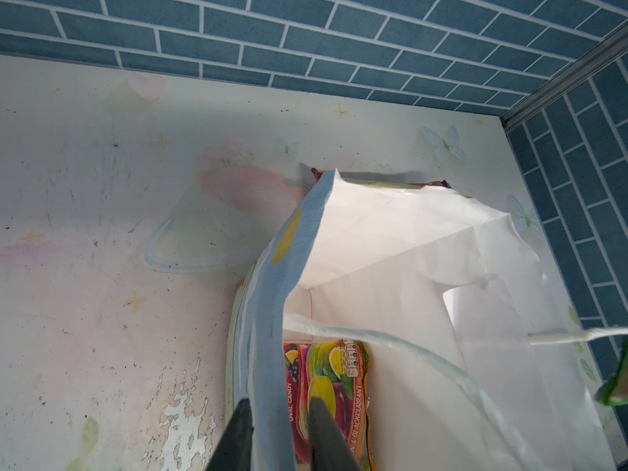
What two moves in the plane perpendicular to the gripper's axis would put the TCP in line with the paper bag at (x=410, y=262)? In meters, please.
Move 0.112 meters to the right and 0.021 meters down.

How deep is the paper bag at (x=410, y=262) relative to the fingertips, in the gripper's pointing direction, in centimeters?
About 13.4 centimeters, forward only.

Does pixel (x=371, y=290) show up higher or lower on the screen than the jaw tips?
Pixel (x=371, y=290) is higher in the image.

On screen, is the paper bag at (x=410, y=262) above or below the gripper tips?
The paper bag at (x=410, y=262) appears above the gripper tips in the photo.

